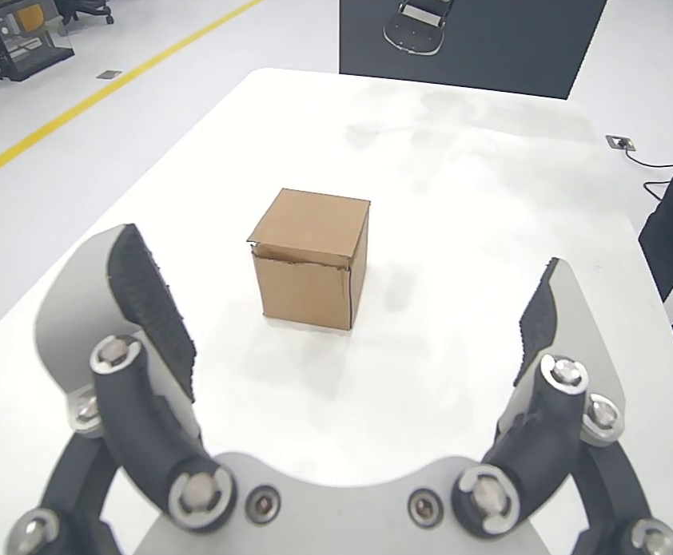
Question: delta depth the dark screen at (467, 28) vs the point at (332, 120) in millimetres? Roughly is fine.
Answer: About 459 mm.

Question: Which is farther out, the point at (638, 166) or the carton at (312, 259)?
Answer: The point at (638, 166) is the more distant one.

Question: Find the depth of the point at (308, 263). [millimetres] Roughly is fine.
Answer: Estimated at 283 mm.

Question: Please estimate how far the carton at (312, 259) lies from the dark screen at (467, 28). [millimetres] Roughly is fine.
Answer: Estimated: 1109 mm.

Question: Which sits further from the lens, the point at (321, 342) or the point at (297, 19)?
Answer: Farther: the point at (297, 19)

